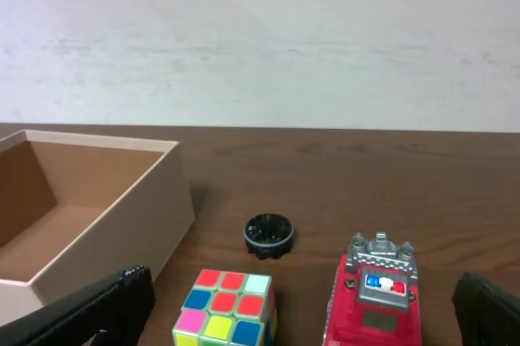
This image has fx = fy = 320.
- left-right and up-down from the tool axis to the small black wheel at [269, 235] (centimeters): 3.4 left; 12.5 down
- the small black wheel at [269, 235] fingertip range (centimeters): 24.8
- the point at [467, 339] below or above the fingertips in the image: below
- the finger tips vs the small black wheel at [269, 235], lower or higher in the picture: lower
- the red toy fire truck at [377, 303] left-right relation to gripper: right
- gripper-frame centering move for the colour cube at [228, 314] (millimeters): 48 left; 99 down
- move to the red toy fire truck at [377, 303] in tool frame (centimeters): 4.7 right; 8.3 down; 7.7 forward
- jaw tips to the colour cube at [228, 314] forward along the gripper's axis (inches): 3.2
